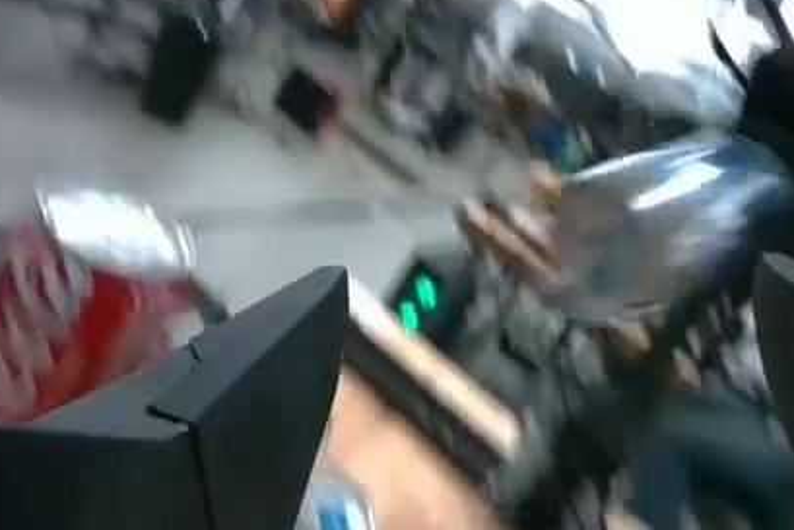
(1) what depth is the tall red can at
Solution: Somewhere near 212 mm.
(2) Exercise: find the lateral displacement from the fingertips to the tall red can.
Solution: 140 mm left, roughly.
